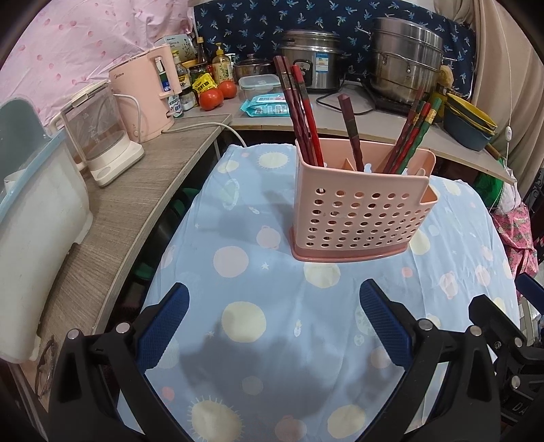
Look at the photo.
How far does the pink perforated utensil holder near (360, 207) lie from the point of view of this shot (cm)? ~19.8 centimeters
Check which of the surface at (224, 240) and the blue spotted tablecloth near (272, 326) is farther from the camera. The surface at (224, 240)
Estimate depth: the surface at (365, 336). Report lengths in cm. ~20.2 centimeters
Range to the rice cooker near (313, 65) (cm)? ~57.6 centimeters
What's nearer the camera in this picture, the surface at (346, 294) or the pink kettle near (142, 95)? The surface at (346, 294)
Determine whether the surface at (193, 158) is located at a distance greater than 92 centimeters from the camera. No
